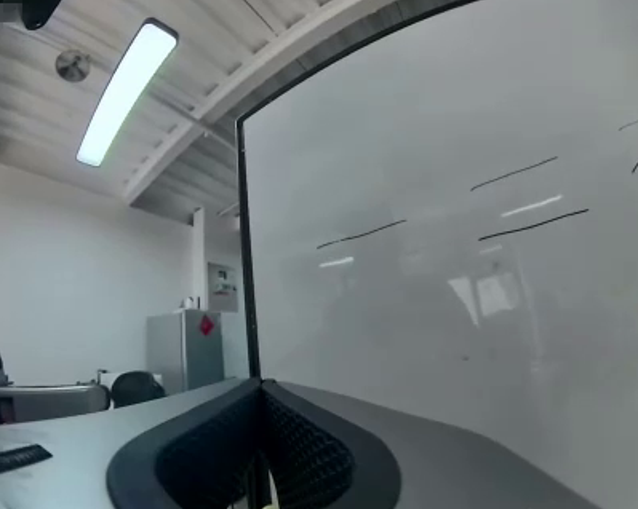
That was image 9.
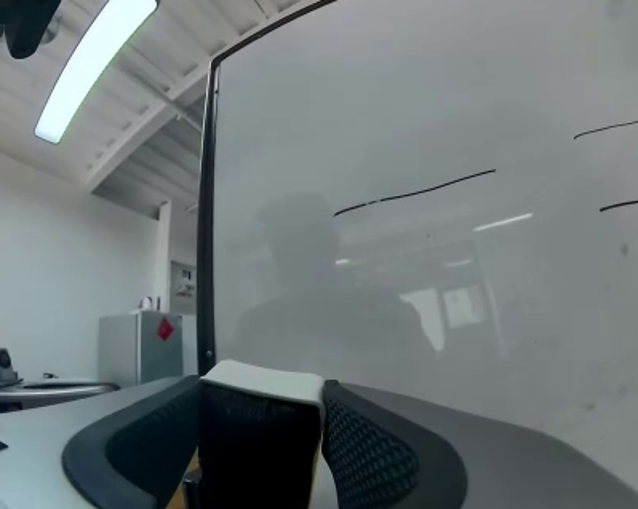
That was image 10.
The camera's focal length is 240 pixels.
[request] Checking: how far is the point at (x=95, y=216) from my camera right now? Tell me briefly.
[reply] Maybe 1.94 m.
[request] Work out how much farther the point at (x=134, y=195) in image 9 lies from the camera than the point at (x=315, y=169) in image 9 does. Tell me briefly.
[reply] It's 1.85 m farther away.
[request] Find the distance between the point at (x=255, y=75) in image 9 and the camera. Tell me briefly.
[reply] 1.43 m, roughly.
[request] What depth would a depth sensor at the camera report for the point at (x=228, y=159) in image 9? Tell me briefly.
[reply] The depth is 2.51 m.
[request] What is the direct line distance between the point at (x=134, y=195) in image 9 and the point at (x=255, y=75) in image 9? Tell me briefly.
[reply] About 1.99 m.
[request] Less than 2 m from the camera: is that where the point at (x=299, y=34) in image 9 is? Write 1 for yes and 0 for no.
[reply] 1
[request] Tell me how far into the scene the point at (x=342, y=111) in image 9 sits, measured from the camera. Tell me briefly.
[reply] 0.41 m, roughly.
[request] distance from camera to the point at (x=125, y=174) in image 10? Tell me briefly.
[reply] 2.16 m, roughly.
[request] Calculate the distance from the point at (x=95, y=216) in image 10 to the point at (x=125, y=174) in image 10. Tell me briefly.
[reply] approx 0.61 m
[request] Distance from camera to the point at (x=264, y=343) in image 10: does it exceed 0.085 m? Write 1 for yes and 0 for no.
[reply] 1
